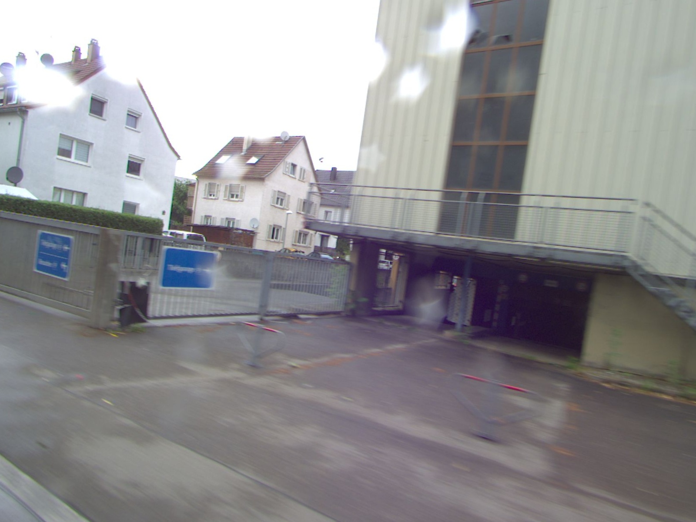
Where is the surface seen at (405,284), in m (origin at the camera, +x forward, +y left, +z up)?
(16.02, -2.13, -0.84)

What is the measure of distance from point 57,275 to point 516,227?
956 cm

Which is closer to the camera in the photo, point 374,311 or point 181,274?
point 181,274

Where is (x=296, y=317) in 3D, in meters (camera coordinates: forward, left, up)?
(10.65, 1.30, -1.36)

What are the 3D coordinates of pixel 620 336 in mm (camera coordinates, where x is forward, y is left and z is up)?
(7978, -5075, -1361)

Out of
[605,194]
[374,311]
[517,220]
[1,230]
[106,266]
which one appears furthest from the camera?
[374,311]

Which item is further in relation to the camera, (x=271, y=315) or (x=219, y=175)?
(x=219, y=175)

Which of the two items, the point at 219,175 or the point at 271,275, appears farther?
the point at 219,175

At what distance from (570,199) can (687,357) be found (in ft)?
12.8

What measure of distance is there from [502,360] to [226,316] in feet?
19.3

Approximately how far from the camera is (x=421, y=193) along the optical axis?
11.7m

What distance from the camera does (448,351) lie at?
916cm

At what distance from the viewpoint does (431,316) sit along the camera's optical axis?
18473 mm

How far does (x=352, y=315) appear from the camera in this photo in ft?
42.2

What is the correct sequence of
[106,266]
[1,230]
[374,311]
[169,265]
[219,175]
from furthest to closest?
[219,175] > [374,311] > [1,230] > [169,265] > [106,266]

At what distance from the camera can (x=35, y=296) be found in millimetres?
7633

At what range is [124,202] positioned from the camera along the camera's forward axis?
1088 inches

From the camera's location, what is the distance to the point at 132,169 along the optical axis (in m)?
30.5

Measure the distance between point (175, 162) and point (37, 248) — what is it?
79.5 ft

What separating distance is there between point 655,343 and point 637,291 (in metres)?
1.08

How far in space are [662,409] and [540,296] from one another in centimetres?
1877

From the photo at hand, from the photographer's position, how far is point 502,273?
16.6 m

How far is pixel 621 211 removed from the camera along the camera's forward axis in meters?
9.33
